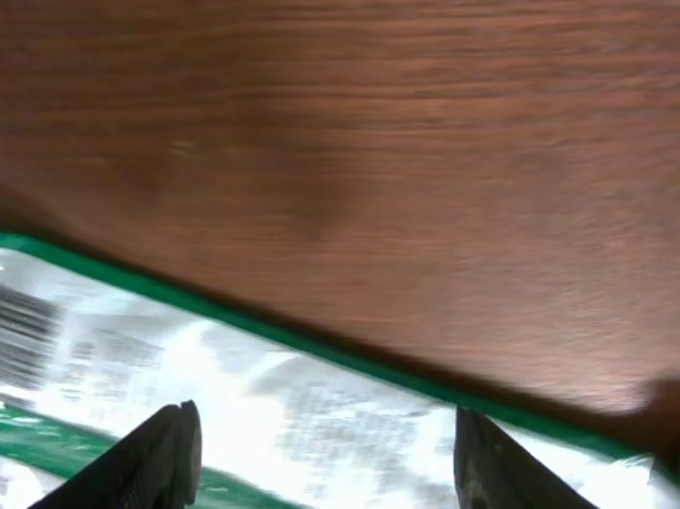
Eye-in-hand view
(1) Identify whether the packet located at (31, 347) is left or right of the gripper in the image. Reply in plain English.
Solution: Measured against the claw, the packet located at (31, 347) lies left.
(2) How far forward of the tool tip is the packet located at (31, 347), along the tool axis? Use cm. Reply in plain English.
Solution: Along the gripper's pointing direction, the packet located at (31, 347) lies ahead of the fingertips by 5.6 cm.
